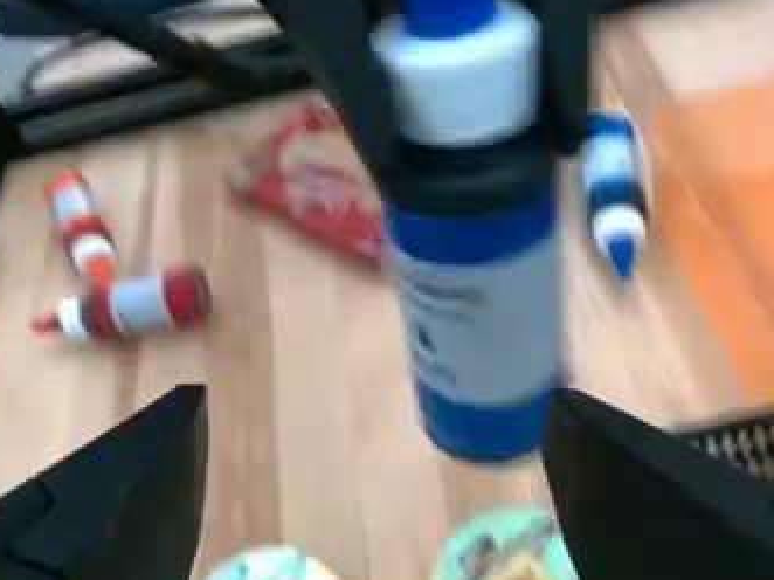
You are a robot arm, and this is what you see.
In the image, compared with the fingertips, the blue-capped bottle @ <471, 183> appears higher.
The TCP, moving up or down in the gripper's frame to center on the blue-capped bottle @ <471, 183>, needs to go 2.8 centimeters up.
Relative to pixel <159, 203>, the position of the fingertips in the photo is lower.
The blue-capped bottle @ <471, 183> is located 4.2 centimeters from the end effector's fingertips.
